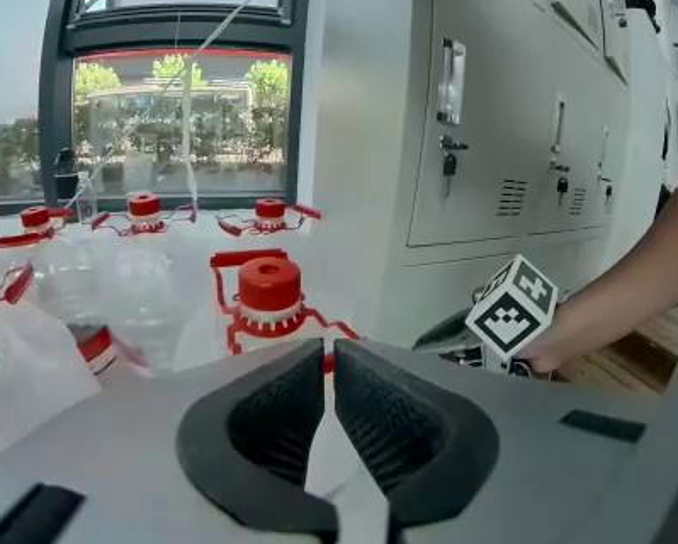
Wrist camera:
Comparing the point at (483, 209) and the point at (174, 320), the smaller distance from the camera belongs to the point at (483, 209).
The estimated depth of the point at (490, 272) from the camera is 448 mm.
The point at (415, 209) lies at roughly 325 mm from the camera.
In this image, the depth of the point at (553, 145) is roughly 371 mm.
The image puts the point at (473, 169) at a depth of 328 mm.
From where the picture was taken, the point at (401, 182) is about 300 mm away.
